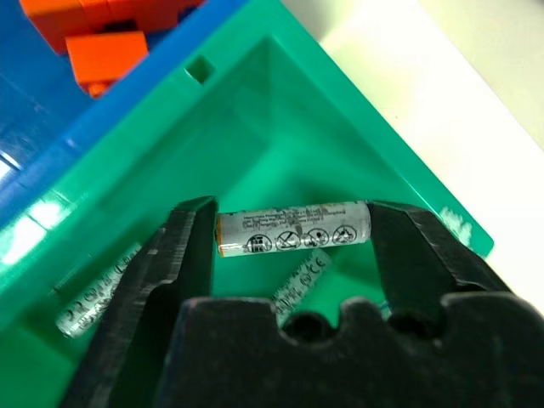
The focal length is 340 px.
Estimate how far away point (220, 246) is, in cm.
11.3
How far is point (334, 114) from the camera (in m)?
0.112
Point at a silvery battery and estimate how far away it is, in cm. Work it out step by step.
Pixel: (292, 228)
Opposite edges: (291, 207), (295, 249)
Span in pixels = √((295 − 291)² + (249 − 207)²) = 42 px
True span ≈ 1.4 cm
Distance = focal length × true span ÷ span in pixels = 340 × 1.4 ÷ 42 = 11.3 cm
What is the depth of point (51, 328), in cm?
15.1
